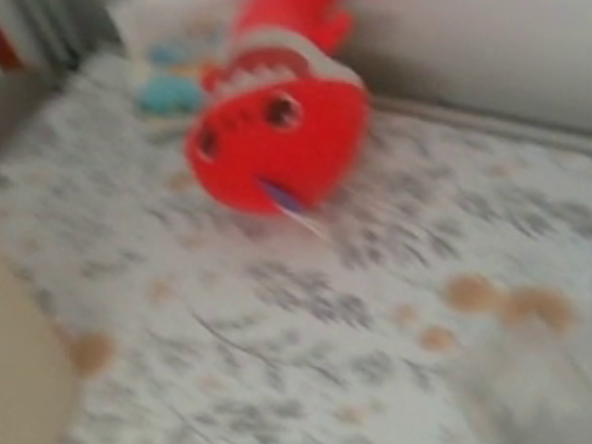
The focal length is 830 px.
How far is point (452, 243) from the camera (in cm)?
53.3
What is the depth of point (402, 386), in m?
0.49
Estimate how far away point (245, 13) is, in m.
0.60
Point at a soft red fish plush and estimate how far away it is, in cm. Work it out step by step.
Pixel: (275, 139)
Endpoints: (225, 59), (366, 98)
Apparent size = √((366 − 225)² + (98 − 59)²) = 146 px
Real size ≈ 10.2 cm
Distance from the camera = focal length × real size / apparent size = 830 × 10.2 / 146 = 58.0 cm
